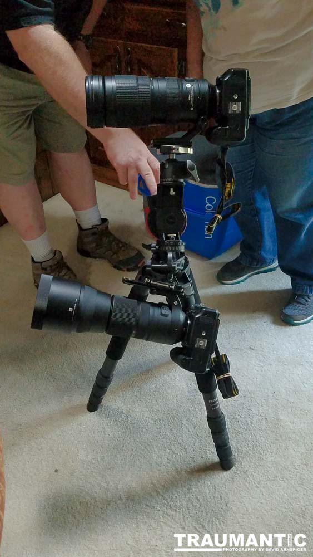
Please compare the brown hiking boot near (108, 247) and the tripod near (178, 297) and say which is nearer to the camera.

tripod

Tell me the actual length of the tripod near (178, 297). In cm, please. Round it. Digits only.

69

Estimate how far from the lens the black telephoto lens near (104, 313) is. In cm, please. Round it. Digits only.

121

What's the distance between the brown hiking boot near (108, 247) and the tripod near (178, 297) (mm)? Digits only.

805

